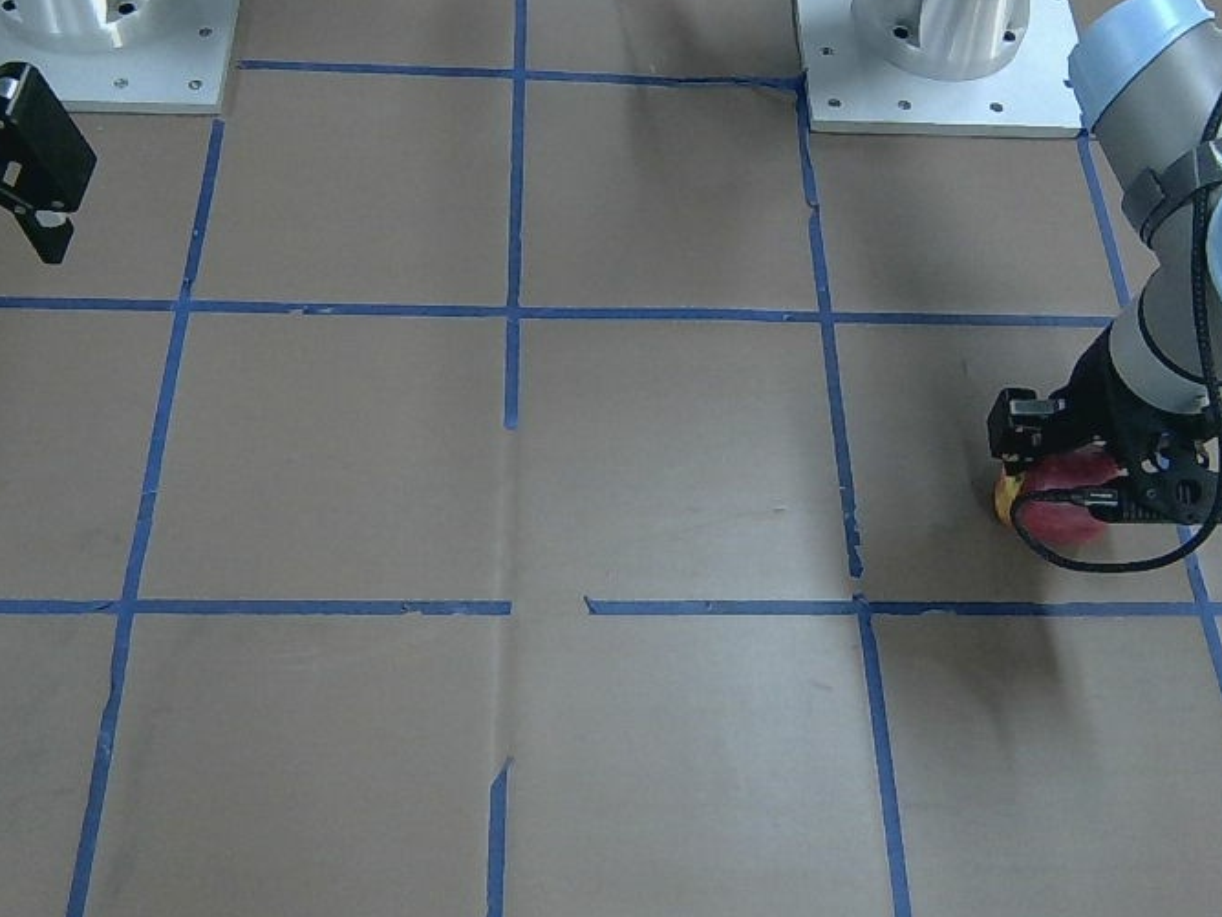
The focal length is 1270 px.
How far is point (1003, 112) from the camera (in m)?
1.08
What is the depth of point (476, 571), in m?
0.86
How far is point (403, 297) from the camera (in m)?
0.98
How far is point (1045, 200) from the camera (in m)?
1.05
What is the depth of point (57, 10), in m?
1.04
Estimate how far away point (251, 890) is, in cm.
75.9
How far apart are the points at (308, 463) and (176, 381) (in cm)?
12.2
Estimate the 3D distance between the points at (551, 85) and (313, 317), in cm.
30.2
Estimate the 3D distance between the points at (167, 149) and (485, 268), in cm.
28.5
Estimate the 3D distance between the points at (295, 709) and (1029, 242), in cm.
66.8
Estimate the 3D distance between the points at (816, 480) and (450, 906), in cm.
37.8
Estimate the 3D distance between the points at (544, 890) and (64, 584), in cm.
37.4
